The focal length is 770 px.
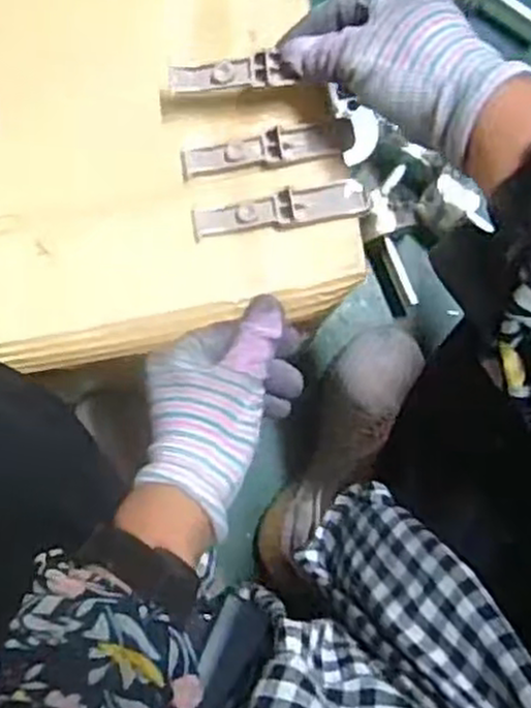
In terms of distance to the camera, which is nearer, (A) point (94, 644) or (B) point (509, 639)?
(A) point (94, 644)

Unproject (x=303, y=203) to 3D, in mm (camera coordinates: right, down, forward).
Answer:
(20, -88, 445)

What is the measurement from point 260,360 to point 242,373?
0.017m

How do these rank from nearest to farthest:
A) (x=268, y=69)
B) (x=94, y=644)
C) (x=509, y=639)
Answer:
(x=94, y=644) → (x=509, y=639) → (x=268, y=69)

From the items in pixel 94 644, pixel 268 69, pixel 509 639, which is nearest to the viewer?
pixel 94 644

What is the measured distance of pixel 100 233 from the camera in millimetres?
450

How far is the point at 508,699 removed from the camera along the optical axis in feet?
1.249

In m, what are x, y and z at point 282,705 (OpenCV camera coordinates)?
(0.005, 0.151, 0.351)

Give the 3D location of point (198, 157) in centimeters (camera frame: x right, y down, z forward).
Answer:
(-4.0, -11.6, 44.6)

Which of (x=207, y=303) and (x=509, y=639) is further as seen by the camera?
(x=207, y=303)

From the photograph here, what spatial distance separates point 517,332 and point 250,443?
143 mm

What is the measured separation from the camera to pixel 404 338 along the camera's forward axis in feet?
2.317

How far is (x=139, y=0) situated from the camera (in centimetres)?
46.4

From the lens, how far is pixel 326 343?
2.384 feet

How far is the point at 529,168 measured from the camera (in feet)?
1.127

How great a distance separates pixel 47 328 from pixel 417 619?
254 mm

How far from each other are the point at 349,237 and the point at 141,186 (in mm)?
127

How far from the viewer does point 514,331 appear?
0.348 metres

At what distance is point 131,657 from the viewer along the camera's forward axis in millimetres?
344

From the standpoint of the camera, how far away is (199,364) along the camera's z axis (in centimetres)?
41.8

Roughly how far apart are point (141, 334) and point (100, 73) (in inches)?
6.48

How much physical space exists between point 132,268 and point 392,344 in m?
0.317

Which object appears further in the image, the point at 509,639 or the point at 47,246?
the point at 47,246
